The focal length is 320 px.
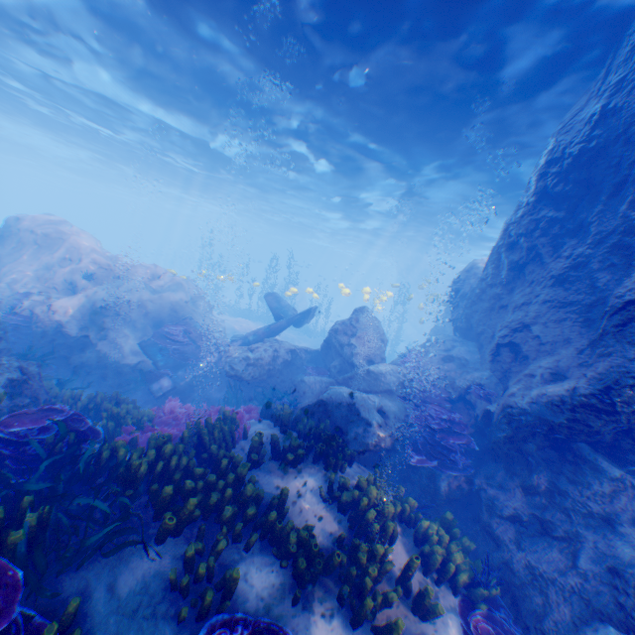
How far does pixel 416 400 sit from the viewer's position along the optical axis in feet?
34.7

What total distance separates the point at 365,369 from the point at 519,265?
615 cm

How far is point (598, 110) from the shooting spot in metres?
7.31

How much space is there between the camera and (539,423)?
659cm

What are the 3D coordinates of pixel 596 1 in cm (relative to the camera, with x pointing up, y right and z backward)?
(656, 580, -659)

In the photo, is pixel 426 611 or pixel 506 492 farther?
pixel 506 492

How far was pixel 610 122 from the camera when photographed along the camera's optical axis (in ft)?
23.2

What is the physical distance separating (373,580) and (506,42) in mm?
12098

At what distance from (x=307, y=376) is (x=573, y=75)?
491 inches

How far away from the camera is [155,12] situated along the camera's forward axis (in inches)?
397

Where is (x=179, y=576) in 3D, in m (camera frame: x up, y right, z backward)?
(-3.51, -1.87, -4.30)

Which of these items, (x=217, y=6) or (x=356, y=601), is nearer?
(x=356, y=601)

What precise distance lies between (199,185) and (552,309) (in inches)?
1397

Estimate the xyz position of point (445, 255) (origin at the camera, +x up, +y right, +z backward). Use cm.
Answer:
(785, 1626, -4019)

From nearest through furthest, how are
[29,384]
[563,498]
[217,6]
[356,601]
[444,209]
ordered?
[356,601] < [563,498] < [29,384] < [217,6] < [444,209]

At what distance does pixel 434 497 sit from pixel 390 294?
17.6 meters

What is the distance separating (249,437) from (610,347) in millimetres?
7853

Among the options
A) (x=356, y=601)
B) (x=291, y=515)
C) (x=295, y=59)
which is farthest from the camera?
(x=295, y=59)

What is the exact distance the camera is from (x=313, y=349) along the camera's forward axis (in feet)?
54.3

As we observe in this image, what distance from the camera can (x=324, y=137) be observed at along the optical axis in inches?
624

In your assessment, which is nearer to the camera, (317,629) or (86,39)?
(317,629)

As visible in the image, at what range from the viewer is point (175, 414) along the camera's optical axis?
9227 millimetres

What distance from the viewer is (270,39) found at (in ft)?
32.8
